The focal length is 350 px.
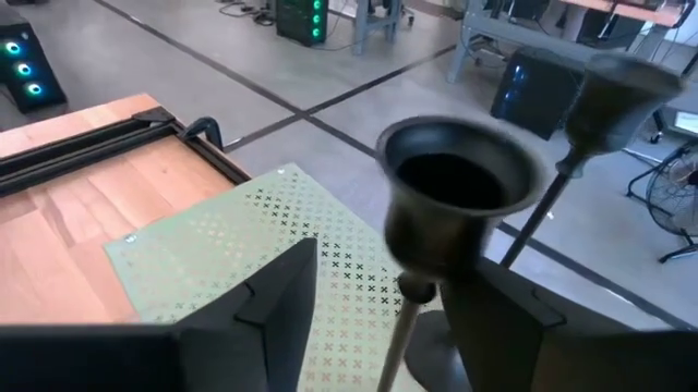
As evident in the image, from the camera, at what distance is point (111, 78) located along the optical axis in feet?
8.34

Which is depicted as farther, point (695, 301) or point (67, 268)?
point (695, 301)

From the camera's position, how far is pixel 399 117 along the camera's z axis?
2.49 m

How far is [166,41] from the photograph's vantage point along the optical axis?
3.12m

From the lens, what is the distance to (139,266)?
0.31 meters

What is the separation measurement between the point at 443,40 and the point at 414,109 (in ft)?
5.30

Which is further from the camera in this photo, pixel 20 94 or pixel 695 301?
pixel 20 94

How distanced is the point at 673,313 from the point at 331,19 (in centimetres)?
354.0

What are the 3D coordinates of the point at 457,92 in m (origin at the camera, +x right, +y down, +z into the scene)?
(0.891, -0.828, 2.856)

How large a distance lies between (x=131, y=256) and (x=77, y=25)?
3992mm

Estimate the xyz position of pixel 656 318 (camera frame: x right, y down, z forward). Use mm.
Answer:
(1272, 514, 1445)

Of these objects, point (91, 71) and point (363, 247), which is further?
point (91, 71)

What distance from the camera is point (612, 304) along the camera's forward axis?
1.48 metres

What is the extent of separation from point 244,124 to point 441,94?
5.049 ft

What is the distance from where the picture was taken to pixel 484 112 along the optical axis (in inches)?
104.10

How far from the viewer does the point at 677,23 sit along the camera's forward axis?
1.95 metres

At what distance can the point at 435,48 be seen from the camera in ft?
11.71
